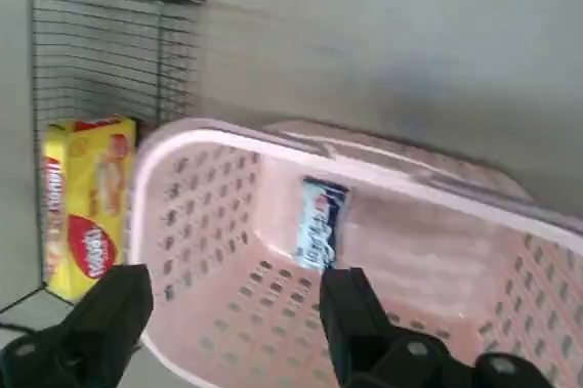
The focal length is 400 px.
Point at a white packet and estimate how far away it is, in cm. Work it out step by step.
Location: (319, 223)
Opposite edges: (309, 268), (326, 182)
Size in the image = sqrt((326 - 309)^2 + (268 - 182)^2) = 88 px
Actual size: about 8.8 cm
Distance from the camera = focal length * actual size / size in the image = 400 * 8.8 / 88 = 40.0 cm
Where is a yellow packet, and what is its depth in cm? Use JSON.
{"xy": [87, 203], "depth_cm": 43.3}
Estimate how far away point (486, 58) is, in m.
0.32
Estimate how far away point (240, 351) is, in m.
0.31
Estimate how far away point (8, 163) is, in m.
0.58
